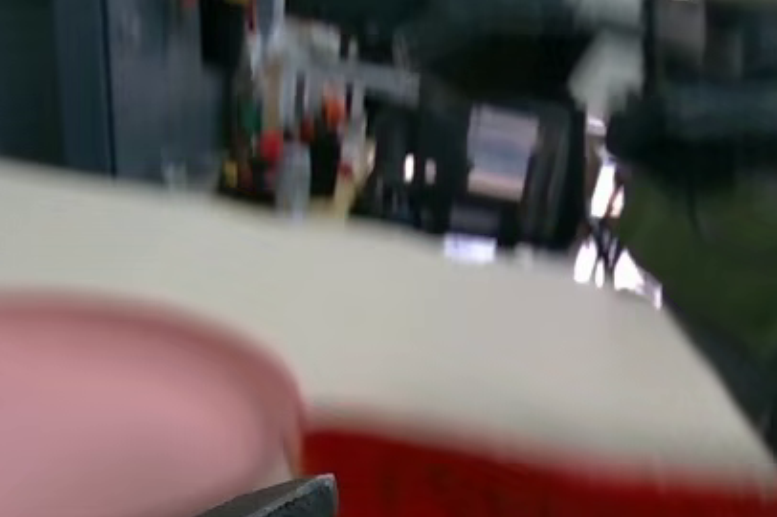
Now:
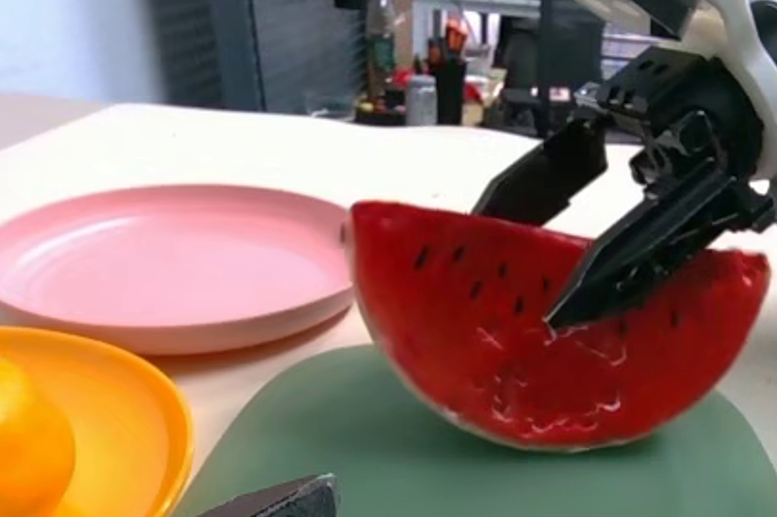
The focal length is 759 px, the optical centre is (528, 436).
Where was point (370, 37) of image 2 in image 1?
[236, 95]
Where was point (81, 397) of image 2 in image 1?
out of view
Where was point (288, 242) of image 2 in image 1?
[161, 375]
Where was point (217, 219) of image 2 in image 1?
[65, 336]
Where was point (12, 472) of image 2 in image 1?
out of view
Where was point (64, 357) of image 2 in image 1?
out of view
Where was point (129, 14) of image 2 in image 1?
out of view
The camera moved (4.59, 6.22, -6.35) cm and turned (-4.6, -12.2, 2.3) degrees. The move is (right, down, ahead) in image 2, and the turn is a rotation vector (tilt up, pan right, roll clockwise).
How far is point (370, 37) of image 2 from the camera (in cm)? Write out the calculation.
Match in image 1: (236, 95)
Lens distortion: small
Without the rotation = (236, 95) rotated by (4.6, 12.2, -2.3) degrees = (388, 50)
Parallax in x = 388 - 370 = 18 px
Pixels from centre = 388 - 528 = -140 px
Depth = (focal length * move right - pixels from centre * move ahead) / parallax = (759 * 4.59 - (-140) * (-6.35)) / 18 = (3483.81 - 889) / 18 = 2594.81 / 18 = 144.2 cm
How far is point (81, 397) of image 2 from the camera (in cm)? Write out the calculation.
Match in image 1: out of view, so can't triangulate
Estimated depth: about 28.8 cm
